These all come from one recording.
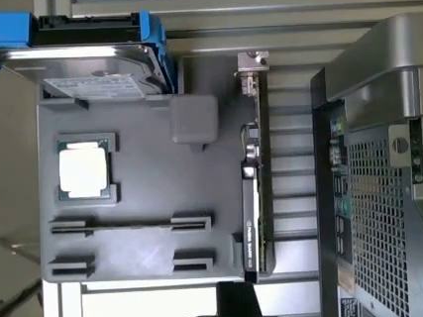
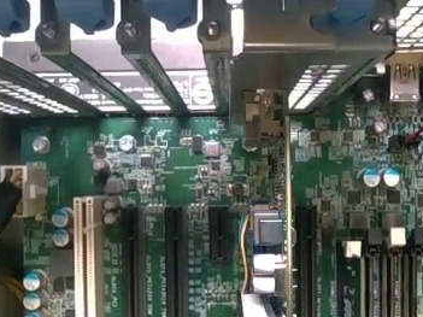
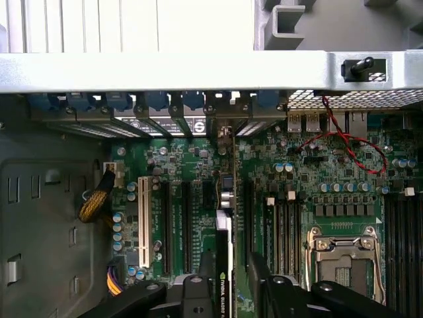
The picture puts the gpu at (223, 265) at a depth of 7 inches.
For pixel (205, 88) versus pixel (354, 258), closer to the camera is pixel (205, 88).
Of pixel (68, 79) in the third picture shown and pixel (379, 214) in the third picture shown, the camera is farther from pixel (379, 214) in the third picture shown.
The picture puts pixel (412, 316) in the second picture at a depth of 9 inches.
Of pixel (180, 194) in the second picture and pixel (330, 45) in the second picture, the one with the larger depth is pixel (180, 194) in the second picture.
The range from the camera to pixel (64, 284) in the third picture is 7 inches.
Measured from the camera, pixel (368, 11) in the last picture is 11 inches away.
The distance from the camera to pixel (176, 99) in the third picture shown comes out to 6 inches.
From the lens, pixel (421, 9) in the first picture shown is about 15 inches away.
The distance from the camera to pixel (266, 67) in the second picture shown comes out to 5 inches.
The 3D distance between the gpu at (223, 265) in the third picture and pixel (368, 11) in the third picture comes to 12 inches.
